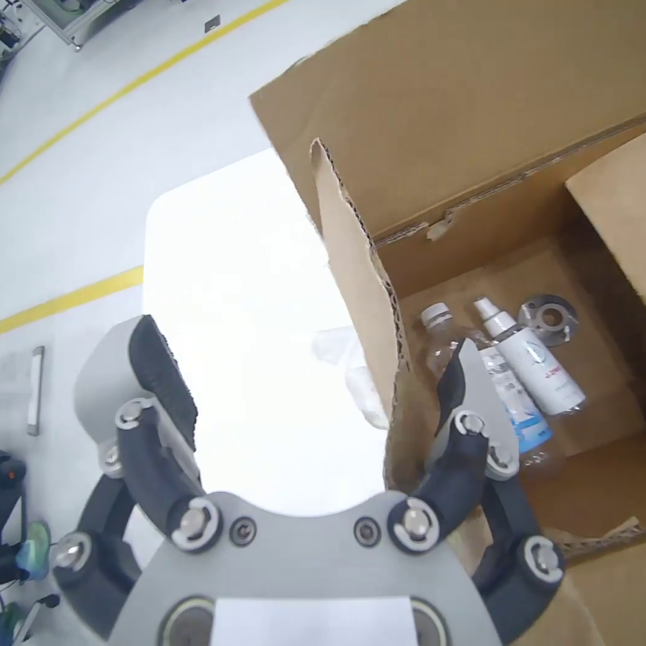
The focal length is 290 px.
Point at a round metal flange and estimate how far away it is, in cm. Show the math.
Position in the image: (547, 319)
Endpoints: (529, 299), (572, 337)
Apparent size = √((572 - 529)² + (337 - 299)²) = 57 px
Real size ≈ 5.6 cm
Distance from the camera = focal length · real size / apparent size = 290 · 5.6 / 57 = 28.5 cm
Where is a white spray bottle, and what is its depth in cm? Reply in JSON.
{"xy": [539, 367], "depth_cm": 26.5}
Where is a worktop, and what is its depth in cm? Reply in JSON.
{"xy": [222, 245], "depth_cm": 48.8}
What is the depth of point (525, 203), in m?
0.23
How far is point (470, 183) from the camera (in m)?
0.20
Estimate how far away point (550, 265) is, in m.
0.31
